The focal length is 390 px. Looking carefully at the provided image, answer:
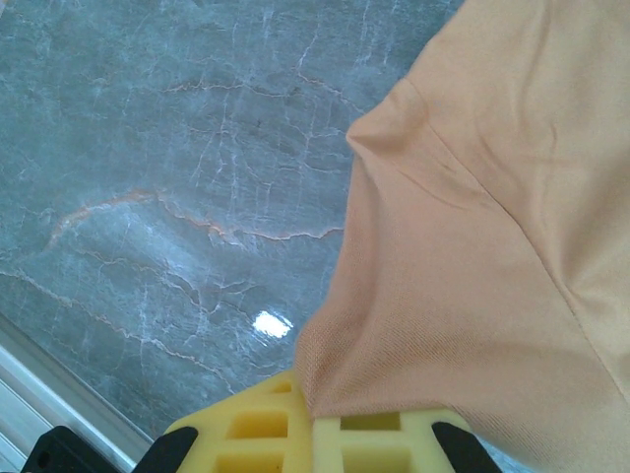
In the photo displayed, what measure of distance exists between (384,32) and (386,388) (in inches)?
6.23

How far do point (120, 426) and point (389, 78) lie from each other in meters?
0.24

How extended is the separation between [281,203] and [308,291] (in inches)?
1.76

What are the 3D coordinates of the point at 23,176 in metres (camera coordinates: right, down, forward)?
(-0.172, -0.036, 0.230)

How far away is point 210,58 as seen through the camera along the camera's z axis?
19.6 cm

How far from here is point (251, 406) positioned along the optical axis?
0.07 m

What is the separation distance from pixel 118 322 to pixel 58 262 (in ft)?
0.17

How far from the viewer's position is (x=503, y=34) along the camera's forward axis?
0.16 metres

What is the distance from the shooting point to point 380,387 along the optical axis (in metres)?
0.07

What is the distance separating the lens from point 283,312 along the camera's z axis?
0.631 feet

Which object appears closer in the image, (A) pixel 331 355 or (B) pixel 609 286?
(A) pixel 331 355

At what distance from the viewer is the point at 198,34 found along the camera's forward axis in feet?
0.65

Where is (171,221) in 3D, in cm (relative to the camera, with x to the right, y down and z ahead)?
(-7.4, -0.9, 20.6)

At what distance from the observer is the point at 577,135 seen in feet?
0.51

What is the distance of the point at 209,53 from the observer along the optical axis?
7.71 inches

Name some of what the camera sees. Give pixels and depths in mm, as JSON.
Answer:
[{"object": "orange cloth", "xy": [472, 246], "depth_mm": 144}]

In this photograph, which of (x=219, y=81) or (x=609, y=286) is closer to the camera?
(x=609, y=286)

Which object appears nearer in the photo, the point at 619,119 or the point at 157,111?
the point at 619,119
